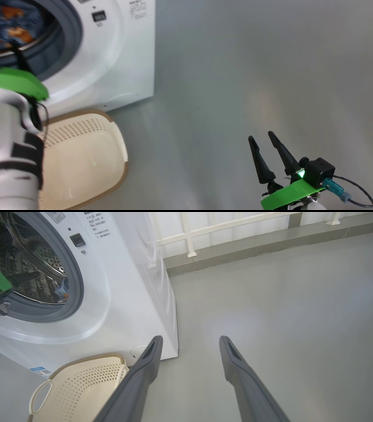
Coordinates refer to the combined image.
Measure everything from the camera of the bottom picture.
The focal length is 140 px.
1. Does the floor located at (276, 313) appear closer to the camera than point (104, 305) in this picture?
no
2. Please compute the straight-line distance between the floor located at (276, 313) and point (104, 305). [cm] Reply in plain English.
59.2 cm or so.
3. How far is point (179, 333) from where the picture was taken? [cm] Reply in plain English.
It's roughly 59.4 cm from the lens.
4. the camera and point (182, 375) less than 21 cm apart?
no
5. How far does the camera sit from point (235, 265)? [cm] Reply in plain English.
It's about 88.3 cm away.
6. Compare the depth of point (55, 237) and point (222, 401). Which is farther? Reply in plain English.
It would be point (222, 401).
